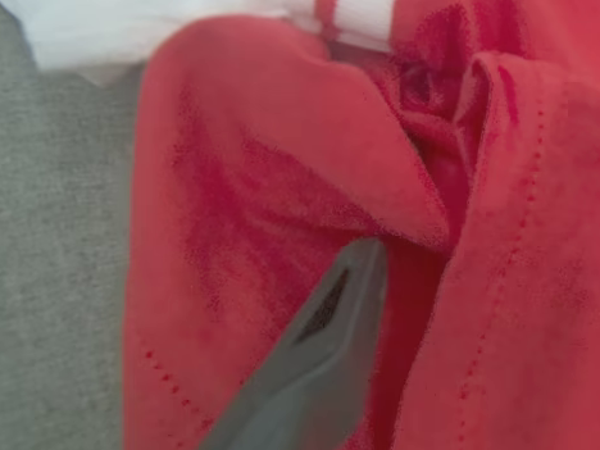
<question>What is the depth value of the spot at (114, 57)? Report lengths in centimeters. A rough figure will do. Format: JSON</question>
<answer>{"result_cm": 12}</answer>
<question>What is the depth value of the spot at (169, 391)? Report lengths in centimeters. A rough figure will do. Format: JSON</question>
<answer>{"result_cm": 12}</answer>
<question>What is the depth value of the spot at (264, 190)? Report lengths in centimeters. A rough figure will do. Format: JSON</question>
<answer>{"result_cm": 12}</answer>
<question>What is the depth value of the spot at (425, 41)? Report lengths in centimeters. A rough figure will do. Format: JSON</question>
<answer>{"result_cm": 12}</answer>
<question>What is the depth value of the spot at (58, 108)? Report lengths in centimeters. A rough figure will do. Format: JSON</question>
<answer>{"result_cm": 17}</answer>
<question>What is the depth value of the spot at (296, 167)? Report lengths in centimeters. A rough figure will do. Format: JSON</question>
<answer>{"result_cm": 12}</answer>
